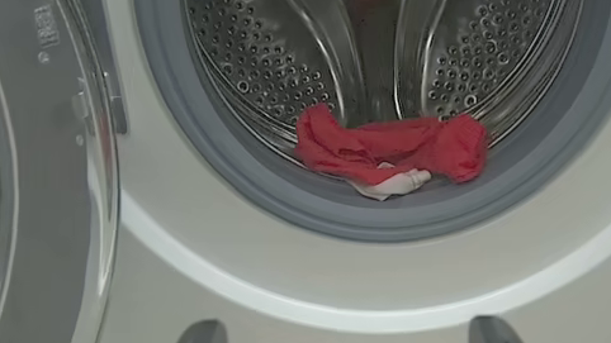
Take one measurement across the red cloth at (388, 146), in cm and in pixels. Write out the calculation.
Actual size ≈ 14.6 cm
Edges: (298, 140), (485, 154)
Apparent size = sqrt((485 - 298)^2 + (154 - 140)^2) = 188 px
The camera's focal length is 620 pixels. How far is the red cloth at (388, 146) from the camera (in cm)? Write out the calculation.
Distance = focal length * actual size / apparent size = 620 * 14.6 / 188 = 48.1 cm
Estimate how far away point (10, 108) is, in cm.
27.7
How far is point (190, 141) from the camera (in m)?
0.418
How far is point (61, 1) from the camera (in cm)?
22.7
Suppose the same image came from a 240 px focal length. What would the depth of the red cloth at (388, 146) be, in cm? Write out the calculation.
Distance = focal length * actual size / apparent size = 240 * 14.6 / 188 = 18.6 cm
